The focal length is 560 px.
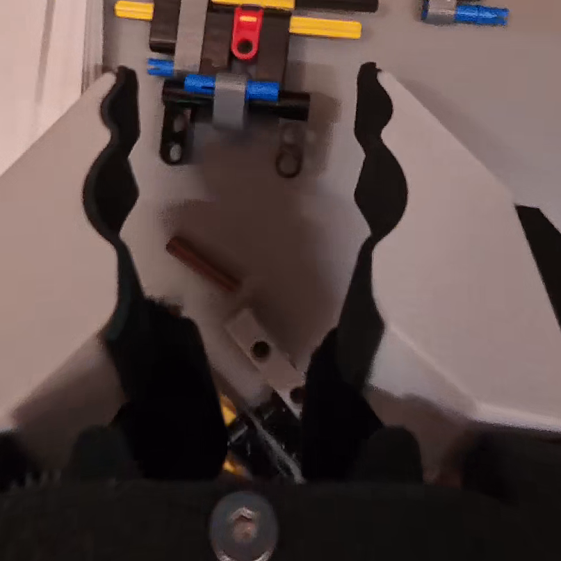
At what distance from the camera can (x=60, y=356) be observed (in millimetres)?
72

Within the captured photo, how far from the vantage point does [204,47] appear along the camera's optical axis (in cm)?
14.7

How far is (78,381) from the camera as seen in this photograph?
70 millimetres

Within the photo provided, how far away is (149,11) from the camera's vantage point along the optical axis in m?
0.147

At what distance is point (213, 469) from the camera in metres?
0.172

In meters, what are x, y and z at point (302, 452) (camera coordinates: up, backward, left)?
(-0.044, -0.173, -0.005)

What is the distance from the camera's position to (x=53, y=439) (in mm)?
70

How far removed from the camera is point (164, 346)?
168 millimetres

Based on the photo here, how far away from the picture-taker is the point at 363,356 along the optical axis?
84 mm

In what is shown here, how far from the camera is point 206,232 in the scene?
165 millimetres
